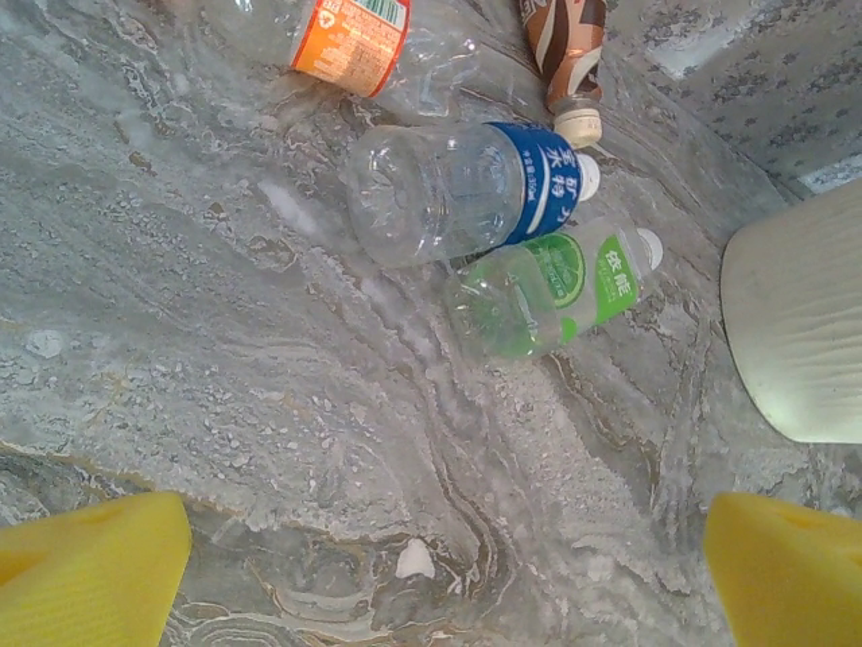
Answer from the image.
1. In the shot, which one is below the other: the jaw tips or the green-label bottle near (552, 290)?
In the shot, the jaw tips are below the green-label bottle near (552, 290).
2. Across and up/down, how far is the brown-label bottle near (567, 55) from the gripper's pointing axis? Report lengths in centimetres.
The alignment correction needed for the brown-label bottle near (567, 55) in gripper coordinates is 8.4 centimetres right and 8.3 centimetres up.
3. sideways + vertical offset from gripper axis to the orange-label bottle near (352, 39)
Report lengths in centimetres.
The alignment correction needed for the orange-label bottle near (352, 39) in the end effector's frame is 4.2 centimetres left and 8.5 centimetres up.
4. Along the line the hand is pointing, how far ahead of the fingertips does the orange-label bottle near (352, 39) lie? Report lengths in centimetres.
19.7 centimetres from the fingertips.
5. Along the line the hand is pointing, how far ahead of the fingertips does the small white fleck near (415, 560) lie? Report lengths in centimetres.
10.9 centimetres from the fingertips.
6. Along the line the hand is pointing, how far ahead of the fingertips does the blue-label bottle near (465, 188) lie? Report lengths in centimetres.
17.6 centimetres from the fingertips.
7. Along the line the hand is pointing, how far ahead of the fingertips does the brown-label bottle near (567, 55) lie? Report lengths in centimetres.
33.7 centimetres from the fingertips.
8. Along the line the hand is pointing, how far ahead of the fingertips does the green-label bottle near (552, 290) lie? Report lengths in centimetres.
17.6 centimetres from the fingertips.
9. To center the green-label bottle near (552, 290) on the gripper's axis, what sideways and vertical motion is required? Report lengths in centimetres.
To center the green-label bottle near (552, 290) on the tool axis, the gripper moves 5.4 centimetres right and 2.6 centimetres down.
